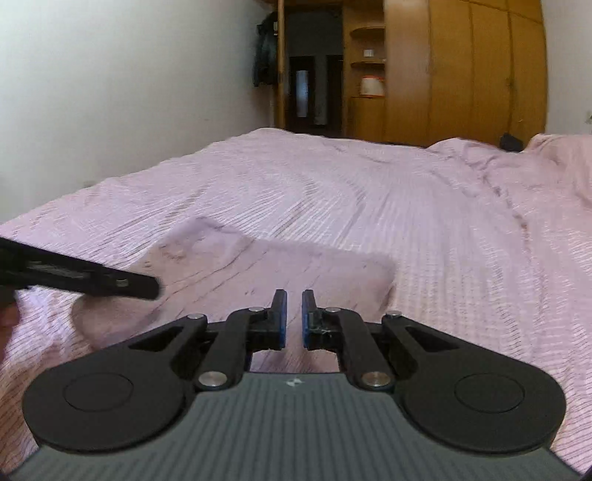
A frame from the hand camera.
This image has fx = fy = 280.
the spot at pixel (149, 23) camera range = 141.9 cm
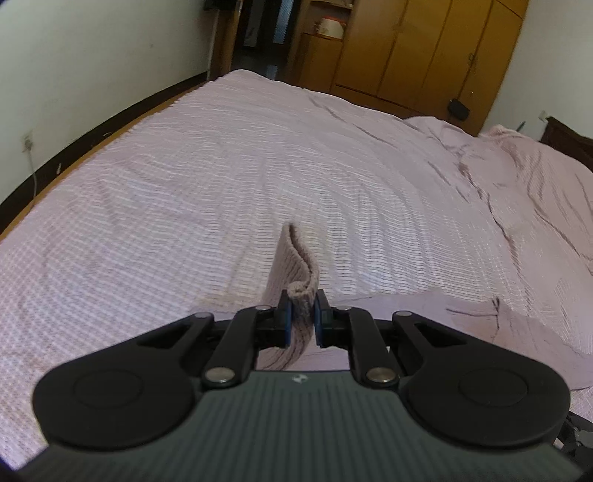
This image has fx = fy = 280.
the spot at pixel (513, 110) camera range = 181.8 cm
